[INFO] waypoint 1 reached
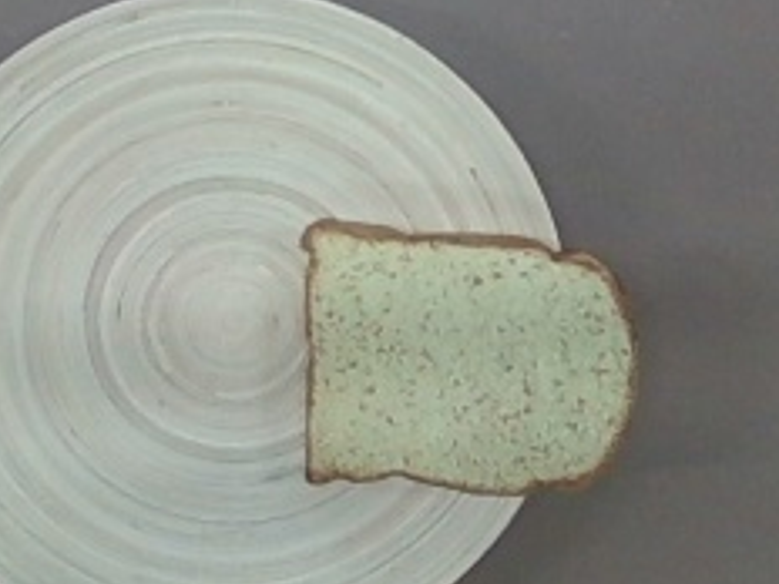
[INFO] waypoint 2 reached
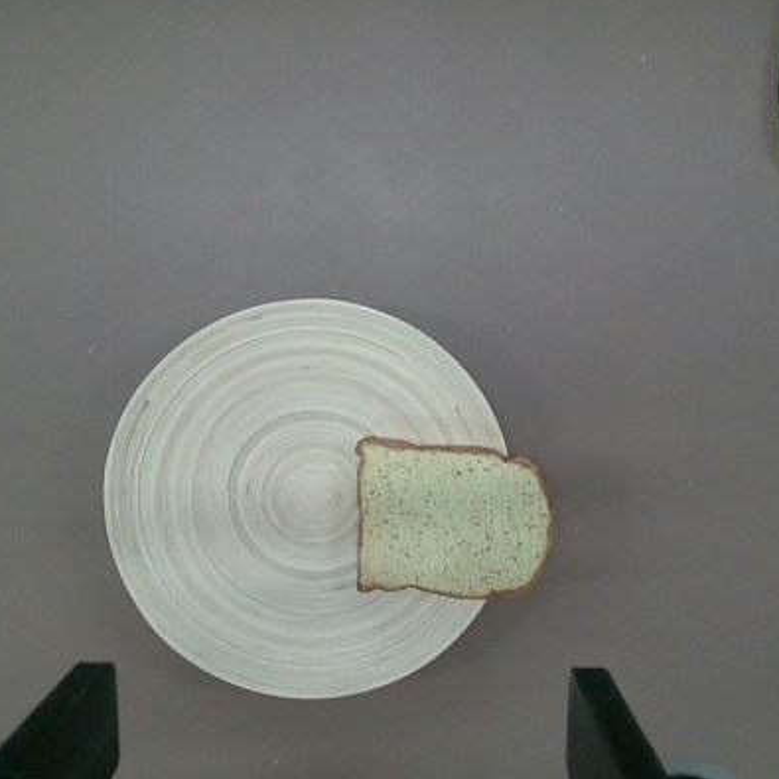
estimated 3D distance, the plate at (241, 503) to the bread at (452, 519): 162 millimetres.
